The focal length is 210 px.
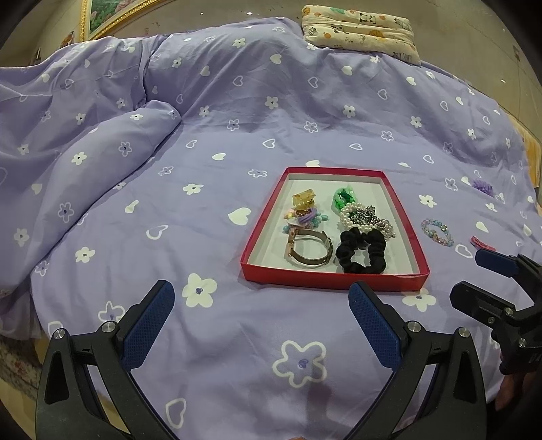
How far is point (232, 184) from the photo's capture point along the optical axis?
1.365 ft

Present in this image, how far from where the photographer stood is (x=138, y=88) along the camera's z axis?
604 millimetres

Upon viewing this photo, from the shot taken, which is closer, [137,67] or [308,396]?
[308,396]

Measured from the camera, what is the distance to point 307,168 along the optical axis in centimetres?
42.8

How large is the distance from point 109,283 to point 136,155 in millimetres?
420

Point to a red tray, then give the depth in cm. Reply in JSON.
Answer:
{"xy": [330, 280], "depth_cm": 19.5}

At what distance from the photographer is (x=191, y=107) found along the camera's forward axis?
2.084 feet

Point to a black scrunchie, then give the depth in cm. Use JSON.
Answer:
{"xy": [361, 250], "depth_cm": 24.3}

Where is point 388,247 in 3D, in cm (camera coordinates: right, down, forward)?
(17.0, 3.3, 24.3)

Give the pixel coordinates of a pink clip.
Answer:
(480,243)

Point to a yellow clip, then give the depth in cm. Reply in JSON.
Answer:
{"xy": [304, 200], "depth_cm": 33.1}

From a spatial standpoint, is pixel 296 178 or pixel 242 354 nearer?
pixel 242 354

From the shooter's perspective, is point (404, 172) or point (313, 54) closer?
point (404, 172)

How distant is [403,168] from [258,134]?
0.409 metres

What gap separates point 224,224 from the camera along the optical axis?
0.317 metres

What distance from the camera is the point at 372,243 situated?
0.225 m

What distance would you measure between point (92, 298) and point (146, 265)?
10.0 centimetres

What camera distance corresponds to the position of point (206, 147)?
567 mm

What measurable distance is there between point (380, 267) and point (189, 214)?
30.1cm

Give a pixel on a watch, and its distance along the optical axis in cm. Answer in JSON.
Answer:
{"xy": [309, 248], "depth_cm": 26.5}

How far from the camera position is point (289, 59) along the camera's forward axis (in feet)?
1.609

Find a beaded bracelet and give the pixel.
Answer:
[437,232]

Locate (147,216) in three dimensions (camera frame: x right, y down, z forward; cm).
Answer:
(-21.1, -1.1, 34.6)
